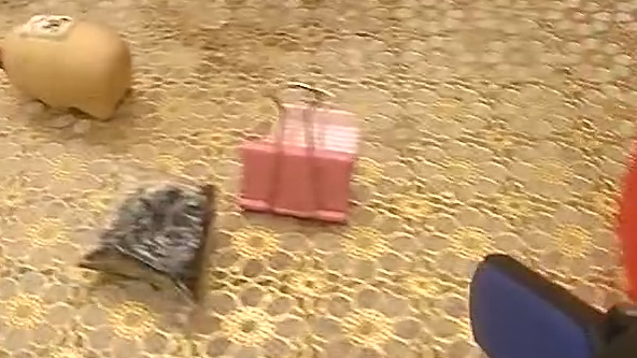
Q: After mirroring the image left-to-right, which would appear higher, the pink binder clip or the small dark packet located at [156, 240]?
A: the pink binder clip
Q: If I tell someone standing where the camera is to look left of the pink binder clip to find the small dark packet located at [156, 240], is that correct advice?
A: yes
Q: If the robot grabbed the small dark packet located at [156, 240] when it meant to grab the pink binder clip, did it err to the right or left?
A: left
